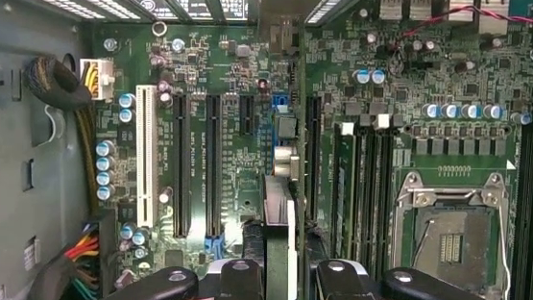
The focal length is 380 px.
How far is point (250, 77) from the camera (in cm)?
23.6
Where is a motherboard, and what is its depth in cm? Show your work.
Pixel: (415, 117)
Edge pixels: (98, 132), (519, 163)
Size in pixels = √((519 - 98)² + (163 - 132)²) = 422 px
True size ≈ 27.3 cm
Depth = focal length × true size / size in pixels = 380 × 27.3 / 422 = 24.6 cm
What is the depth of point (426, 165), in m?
0.24
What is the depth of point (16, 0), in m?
0.16
